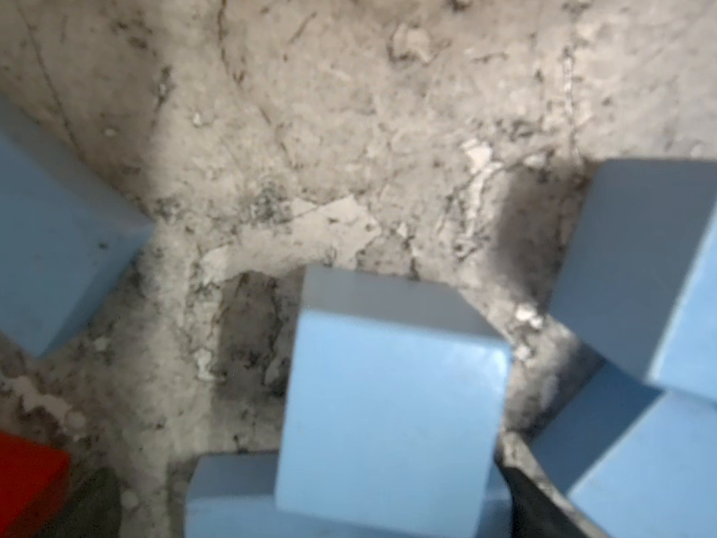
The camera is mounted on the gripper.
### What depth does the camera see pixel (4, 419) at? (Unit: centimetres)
Looks like 8.5cm.

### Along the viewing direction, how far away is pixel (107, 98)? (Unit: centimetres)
Approximately 7.4cm.

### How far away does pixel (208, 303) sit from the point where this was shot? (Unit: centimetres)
Somewhere near 8.4cm.

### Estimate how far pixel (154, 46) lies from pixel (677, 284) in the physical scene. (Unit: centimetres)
Roughly 8.6cm.

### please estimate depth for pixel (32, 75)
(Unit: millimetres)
I'd say 72mm.

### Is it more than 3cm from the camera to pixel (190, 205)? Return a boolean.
True

